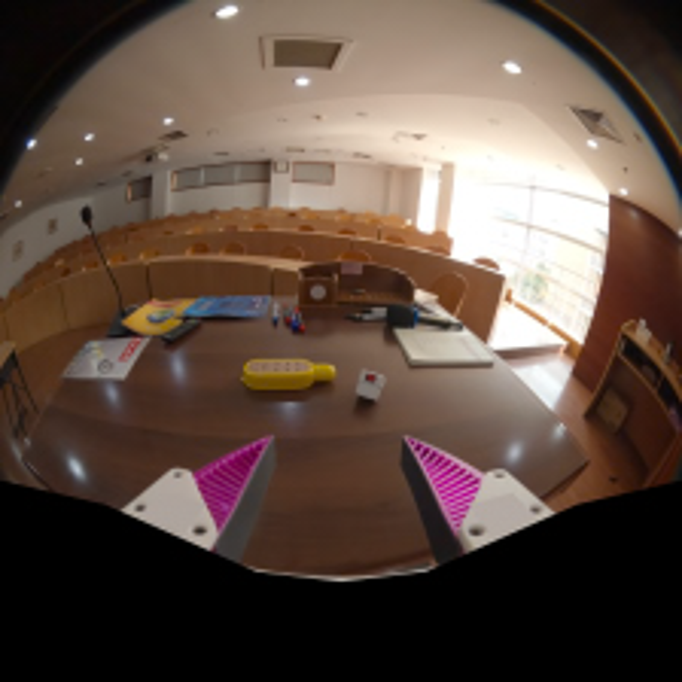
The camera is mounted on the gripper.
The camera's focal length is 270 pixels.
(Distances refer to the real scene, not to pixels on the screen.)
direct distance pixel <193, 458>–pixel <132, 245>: 4.92 metres
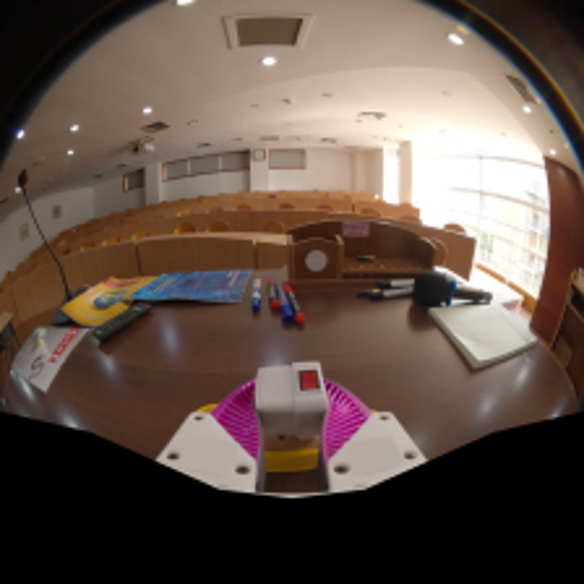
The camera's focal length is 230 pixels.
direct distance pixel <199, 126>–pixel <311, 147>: 3.76 metres
